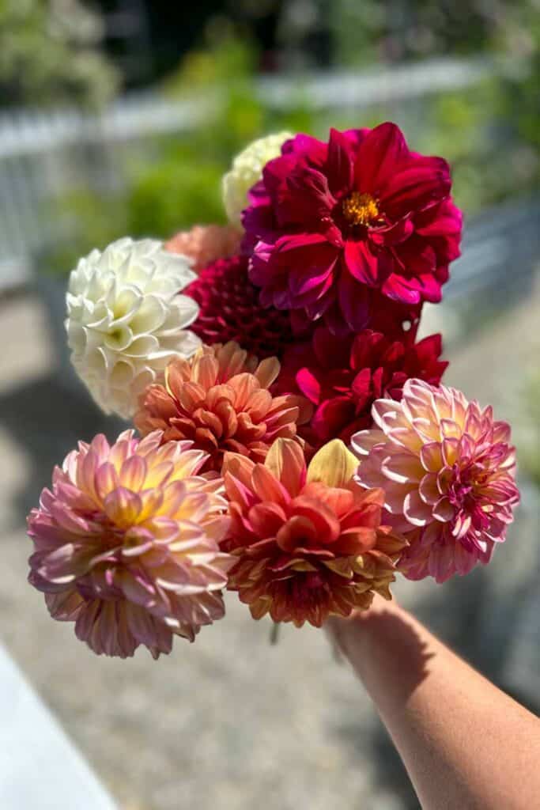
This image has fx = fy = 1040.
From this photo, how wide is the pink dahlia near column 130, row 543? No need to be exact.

109 mm

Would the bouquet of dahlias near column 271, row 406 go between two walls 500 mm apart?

Yes

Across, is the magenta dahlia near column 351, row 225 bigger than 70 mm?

Yes

